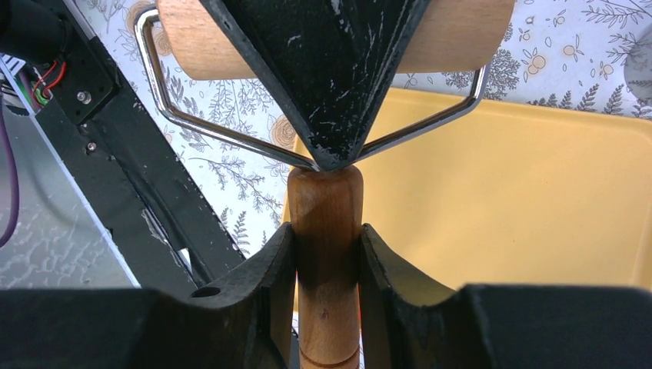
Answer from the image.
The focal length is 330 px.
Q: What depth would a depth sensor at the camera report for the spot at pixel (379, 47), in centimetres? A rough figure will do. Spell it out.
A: Eight centimetres.
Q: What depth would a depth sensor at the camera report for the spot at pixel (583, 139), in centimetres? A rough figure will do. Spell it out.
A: Twenty-seven centimetres.
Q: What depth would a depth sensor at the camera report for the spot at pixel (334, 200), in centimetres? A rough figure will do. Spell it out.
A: Twelve centimetres.
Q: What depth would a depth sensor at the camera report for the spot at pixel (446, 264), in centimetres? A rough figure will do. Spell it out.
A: Thirty centimetres.
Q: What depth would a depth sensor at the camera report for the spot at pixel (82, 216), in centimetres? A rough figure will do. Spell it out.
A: Thirty-eight centimetres.
